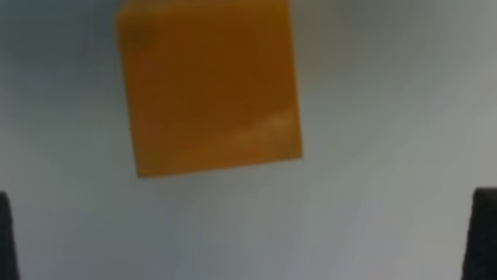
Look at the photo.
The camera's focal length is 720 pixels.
[request] what's the side-to-side gap from the fingers to the orange block at pixel <205, 44>
[reply] The horizontal offset in the image from the tool tip to the orange block at pixel <205, 44> is 0.9 centimeters left.
[request] Would moving the gripper 2 centimeters in its pointing direction leave it still before the orange block at pixel <205, 44>?
[reply] Yes
[request] Estimate the vertical offset, in the gripper's own frame, from the end-effector axis to the orange block at pixel <205, 44>.
[reply] The gripper's vertical error to the orange block at pixel <205, 44>, expressed in its own frame, is 1.1 centimeters up.
